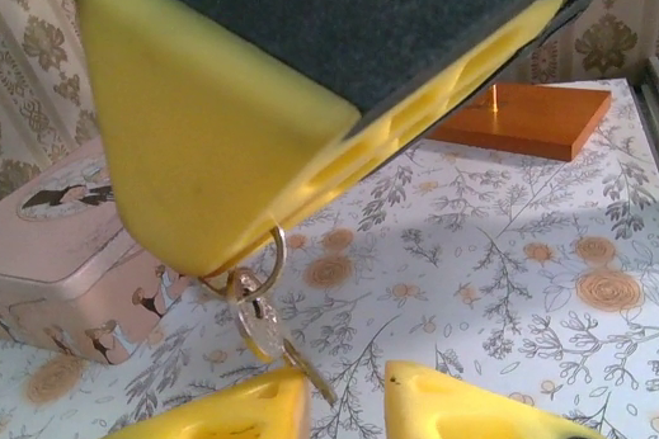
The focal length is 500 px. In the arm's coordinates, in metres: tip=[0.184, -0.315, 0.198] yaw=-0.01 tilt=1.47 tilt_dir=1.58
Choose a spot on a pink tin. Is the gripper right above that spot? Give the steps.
Pink tin: at (47, 269)
Going straight down, the gripper lands at: (347, 388)
Gap right in the picture ≈ -0.226 m
Gap up in the picture ≈ 0.199 m
Picture right, in the arm's axes = (cos(yaw), sin(yaw)) = (cos(-0.01), sin(-0.01)) = (1.000, -0.010)
Picture up, in the arm's axes = (-sin(yaw), cos(yaw)) = (0.010, 1.000)
Move = gap right · picture right + gap up · picture up = -0.226 · (1.000, -0.010) + 0.199 · (0.010, 1.000) = (-0.224, 0.201) m
New position = tip + move = (0.184, -0.315) + (-0.224, 0.201) = (-0.040, -0.114) m
Distance to move = √((-0.224)² + 0.201²) = 0.301 m
Lined up (within 0.02 m)? 0.301 ≥ 0.02, so no
